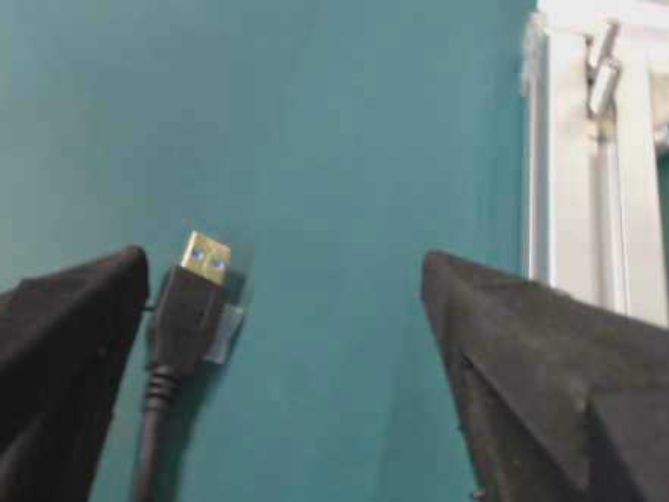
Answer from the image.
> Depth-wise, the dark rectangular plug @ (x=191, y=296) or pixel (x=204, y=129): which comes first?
The dark rectangular plug @ (x=191, y=296).
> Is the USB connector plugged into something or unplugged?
Unplugged
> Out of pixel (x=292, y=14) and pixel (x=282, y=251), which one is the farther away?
Pixel (x=292, y=14).
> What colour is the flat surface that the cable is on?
Teal (blue-green)
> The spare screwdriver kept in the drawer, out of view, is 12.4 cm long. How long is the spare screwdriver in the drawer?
The spare screwdriver is 12.4 cm long.
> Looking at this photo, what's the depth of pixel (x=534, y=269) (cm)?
Around 25.5 cm.
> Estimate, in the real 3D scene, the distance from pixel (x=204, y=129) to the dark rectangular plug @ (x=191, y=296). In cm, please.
Around 6.7 cm.
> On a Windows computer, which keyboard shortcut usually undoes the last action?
Ctrl+Z
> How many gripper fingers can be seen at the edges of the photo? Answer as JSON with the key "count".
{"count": 2}
